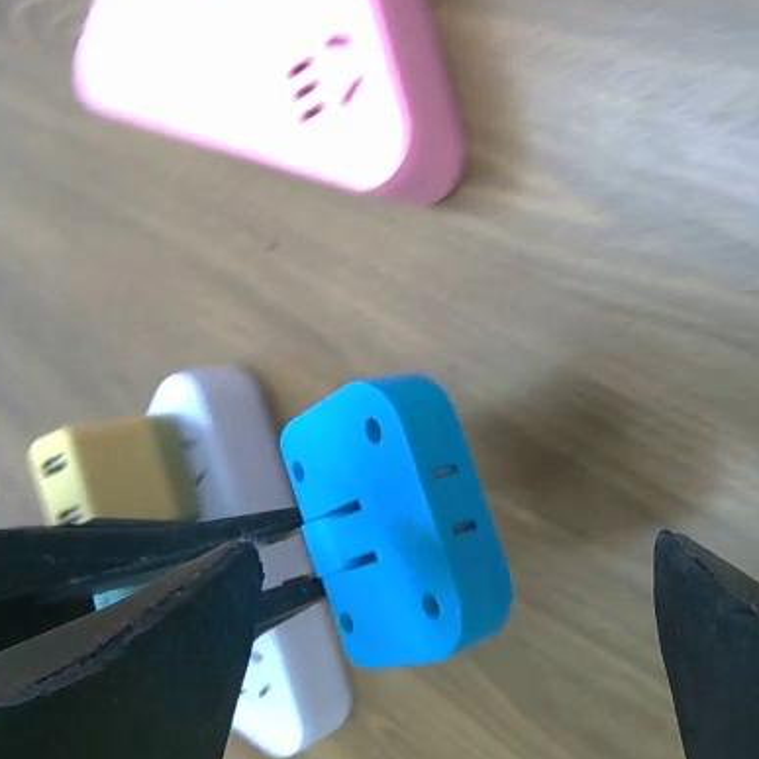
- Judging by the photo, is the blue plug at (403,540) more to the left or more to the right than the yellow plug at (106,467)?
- Right.
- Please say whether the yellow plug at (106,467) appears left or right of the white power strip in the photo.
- Left.
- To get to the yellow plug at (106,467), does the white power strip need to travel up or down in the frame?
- Up.
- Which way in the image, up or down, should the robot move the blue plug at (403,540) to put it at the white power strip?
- Down.
